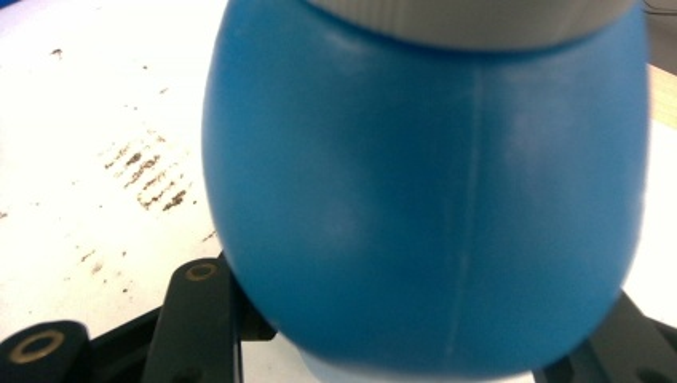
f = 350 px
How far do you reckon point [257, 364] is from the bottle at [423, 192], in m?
0.156
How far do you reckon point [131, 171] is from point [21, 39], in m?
0.175
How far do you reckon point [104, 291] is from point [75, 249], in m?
0.033
